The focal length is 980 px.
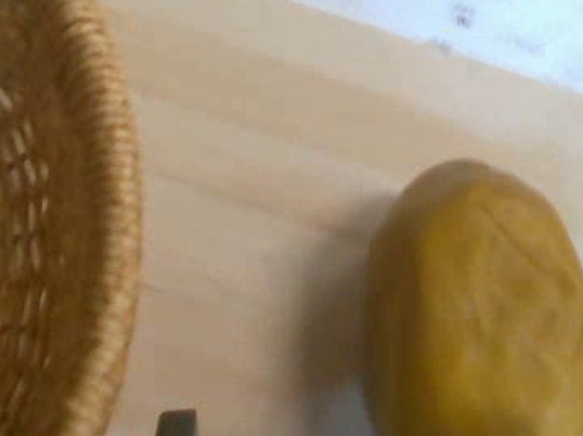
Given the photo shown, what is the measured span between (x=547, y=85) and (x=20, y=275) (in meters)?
0.18

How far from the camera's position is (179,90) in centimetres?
29.2

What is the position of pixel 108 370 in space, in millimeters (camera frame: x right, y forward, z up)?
(-34, 181, -29)

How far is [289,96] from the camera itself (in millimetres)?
299

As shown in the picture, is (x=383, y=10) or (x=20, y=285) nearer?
(x=20, y=285)

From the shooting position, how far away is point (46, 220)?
229mm

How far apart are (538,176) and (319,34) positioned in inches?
3.13

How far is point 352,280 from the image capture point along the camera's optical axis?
284 mm

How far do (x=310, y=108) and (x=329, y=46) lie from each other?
0.89 inches

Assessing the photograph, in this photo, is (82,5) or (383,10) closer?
(82,5)

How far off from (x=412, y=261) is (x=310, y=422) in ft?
0.19

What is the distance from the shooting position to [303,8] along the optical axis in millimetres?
311

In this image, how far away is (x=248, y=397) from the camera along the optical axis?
266 millimetres

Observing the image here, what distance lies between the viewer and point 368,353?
0.26 metres

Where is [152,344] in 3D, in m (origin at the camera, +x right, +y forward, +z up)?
(-0.038, 0.266, -0.034)

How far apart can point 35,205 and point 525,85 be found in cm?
16.3

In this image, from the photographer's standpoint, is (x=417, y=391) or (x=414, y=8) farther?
(x=414, y=8)

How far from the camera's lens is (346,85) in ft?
1.00

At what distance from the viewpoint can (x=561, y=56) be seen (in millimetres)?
325

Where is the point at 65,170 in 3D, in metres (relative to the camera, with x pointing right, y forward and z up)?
(-0.051, 0.220, 0.011)

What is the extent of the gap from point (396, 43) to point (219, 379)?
0.398 feet
